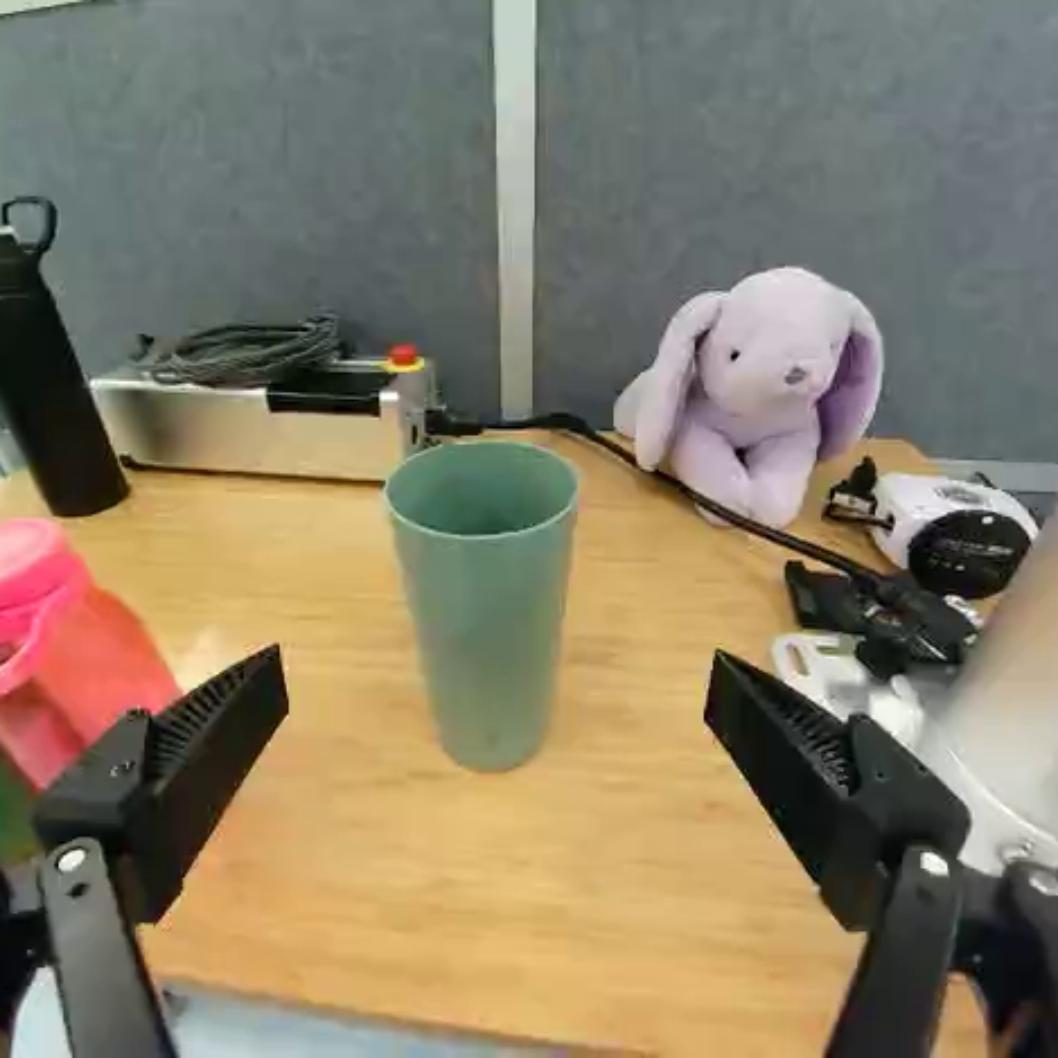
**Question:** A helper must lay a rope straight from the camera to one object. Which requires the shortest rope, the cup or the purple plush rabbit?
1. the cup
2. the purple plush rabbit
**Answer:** 1

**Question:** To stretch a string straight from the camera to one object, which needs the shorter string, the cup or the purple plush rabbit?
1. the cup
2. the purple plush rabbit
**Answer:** 1

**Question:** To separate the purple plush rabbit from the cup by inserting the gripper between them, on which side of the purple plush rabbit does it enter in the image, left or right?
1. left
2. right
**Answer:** 1

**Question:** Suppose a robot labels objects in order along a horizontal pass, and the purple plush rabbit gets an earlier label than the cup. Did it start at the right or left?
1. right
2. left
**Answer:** 1

